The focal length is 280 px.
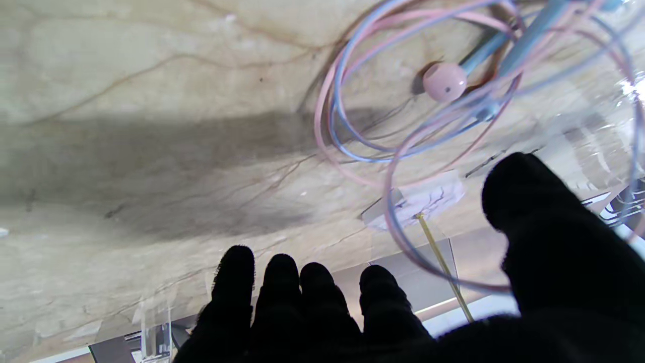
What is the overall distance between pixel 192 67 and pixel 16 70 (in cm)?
4.1

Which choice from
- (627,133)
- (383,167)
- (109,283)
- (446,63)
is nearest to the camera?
(446,63)

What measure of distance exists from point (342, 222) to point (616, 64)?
8.27 inches

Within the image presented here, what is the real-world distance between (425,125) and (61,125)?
0.154 meters

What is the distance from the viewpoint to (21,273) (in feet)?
0.510

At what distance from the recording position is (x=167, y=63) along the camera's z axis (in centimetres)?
7.8

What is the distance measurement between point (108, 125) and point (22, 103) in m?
0.020

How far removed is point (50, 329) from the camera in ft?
0.895

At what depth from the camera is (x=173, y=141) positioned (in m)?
0.105

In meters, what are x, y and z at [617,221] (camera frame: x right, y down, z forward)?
(0.927, 0.124, 0.846)

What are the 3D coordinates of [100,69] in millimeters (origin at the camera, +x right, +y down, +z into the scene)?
(-60, -30, 74)

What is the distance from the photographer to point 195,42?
0.247 ft

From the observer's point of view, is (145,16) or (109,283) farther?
(109,283)

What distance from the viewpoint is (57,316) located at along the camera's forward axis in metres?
0.243

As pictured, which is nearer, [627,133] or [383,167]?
[383,167]

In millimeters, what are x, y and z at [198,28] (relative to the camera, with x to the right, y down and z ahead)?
(-33, -41, 72)

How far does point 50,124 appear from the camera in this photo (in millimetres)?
83

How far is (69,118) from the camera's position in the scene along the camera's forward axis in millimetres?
83

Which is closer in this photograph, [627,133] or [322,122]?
[322,122]

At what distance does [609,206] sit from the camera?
874 mm

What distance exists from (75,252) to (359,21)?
18.9 centimetres

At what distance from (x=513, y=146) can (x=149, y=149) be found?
0.249 metres

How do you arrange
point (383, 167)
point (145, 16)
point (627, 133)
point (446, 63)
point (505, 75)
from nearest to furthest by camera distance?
point (145, 16) → point (446, 63) → point (505, 75) → point (383, 167) → point (627, 133)
